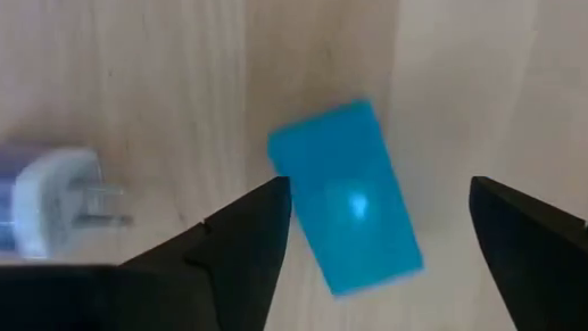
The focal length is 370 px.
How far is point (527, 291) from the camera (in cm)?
7.8
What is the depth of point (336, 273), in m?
0.120
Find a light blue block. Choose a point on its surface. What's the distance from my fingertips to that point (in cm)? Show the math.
Where the fingertips would meet: at (380, 191), depth: about 10.9 cm
Light blue block: at (328, 152), depth: about 11.3 cm
Ahead = object depth - fingertip depth = 11.3 - 10.9 = 0.4 cm
Right of the fingertips: about -1.5 cm
Down from the fingertips: about -1.1 cm
Distance = sqrt(ahead^2 + right^2 + down^2) = sqrt(0.4^2 + (-1.5)^2 + (-1.1)^2) = 1.9 cm
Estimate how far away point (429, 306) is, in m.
0.155
